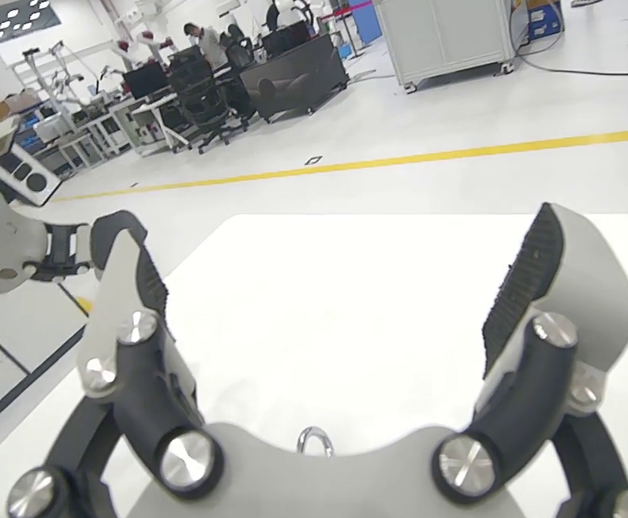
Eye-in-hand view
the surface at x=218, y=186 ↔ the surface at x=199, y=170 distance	0.78 metres
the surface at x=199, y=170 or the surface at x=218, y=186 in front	The surface at x=218, y=186
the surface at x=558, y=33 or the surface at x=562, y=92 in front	The surface at x=562, y=92
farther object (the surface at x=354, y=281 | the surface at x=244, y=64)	The surface at x=244, y=64
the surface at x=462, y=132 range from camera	2.16 metres
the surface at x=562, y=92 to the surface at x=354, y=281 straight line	2.29 metres
